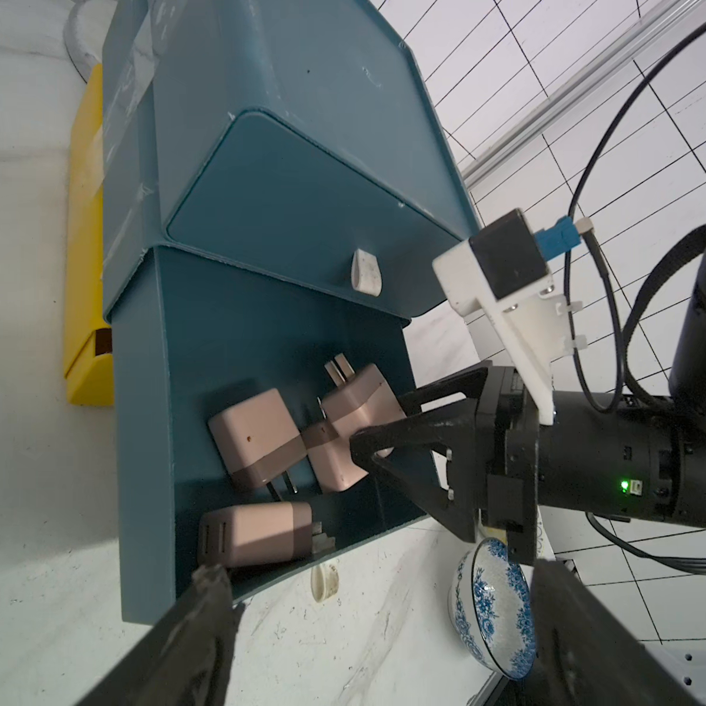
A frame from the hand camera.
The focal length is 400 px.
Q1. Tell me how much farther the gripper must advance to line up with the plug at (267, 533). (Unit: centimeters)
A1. 6.7 cm

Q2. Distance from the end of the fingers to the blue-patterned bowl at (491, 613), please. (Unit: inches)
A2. 1.2 in

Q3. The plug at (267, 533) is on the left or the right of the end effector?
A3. Left

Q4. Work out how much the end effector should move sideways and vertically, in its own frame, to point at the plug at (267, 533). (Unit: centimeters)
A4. Left by 4.8 cm, down by 6.6 cm

